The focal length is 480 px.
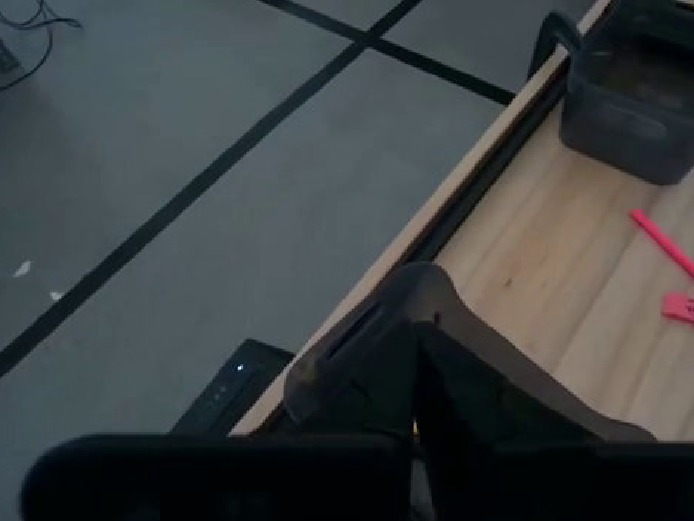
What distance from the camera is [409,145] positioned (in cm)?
160.3

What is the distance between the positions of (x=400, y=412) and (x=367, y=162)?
61.51 inches

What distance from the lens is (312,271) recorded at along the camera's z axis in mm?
1403

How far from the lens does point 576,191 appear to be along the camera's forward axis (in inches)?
17.20

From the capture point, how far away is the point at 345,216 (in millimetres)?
1488

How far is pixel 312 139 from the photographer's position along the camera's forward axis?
1670mm

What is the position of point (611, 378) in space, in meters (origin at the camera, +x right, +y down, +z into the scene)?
(0.200, 0.089, 0.348)

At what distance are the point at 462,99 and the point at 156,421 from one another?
1.401m

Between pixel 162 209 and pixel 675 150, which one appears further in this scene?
pixel 162 209

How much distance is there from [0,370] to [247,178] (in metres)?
0.892

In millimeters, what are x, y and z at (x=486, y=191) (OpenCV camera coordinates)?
(132, -65, 446)

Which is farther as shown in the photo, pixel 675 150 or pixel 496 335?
pixel 675 150

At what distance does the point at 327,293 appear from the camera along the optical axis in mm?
1360

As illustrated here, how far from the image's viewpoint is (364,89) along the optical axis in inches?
69.77

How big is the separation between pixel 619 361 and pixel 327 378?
0.223m

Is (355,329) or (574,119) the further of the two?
(574,119)

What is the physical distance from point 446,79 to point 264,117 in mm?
682

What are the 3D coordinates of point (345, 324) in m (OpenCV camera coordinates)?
(0.000, 0.043, 0.322)

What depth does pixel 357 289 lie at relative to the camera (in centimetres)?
40.3

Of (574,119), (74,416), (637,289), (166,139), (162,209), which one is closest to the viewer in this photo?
(637,289)

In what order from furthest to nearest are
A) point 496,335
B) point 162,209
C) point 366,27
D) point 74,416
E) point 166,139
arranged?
point 366,27 → point 166,139 → point 162,209 → point 74,416 → point 496,335

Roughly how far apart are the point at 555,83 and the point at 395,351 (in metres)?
0.506

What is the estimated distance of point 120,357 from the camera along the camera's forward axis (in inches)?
52.97
